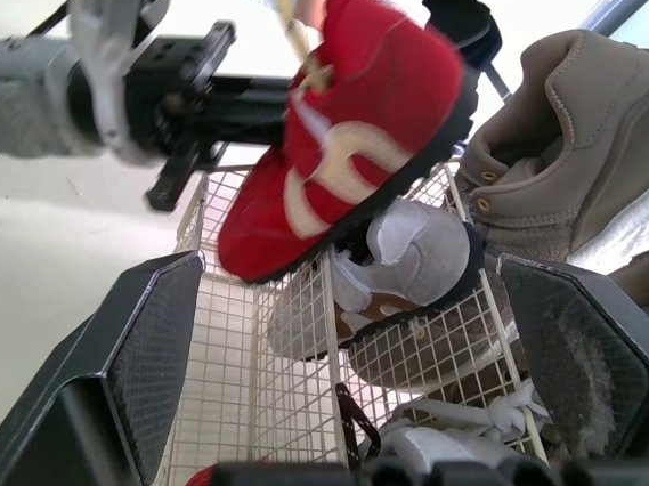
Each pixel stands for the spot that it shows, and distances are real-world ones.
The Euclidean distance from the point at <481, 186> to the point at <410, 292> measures 88 millimetres.
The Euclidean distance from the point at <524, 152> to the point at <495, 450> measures 165 millimetres.
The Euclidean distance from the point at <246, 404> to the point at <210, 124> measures 202 millimetres.
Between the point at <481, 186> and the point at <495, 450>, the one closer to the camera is the point at <495, 450>.
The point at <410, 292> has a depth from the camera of 224 millimetres.
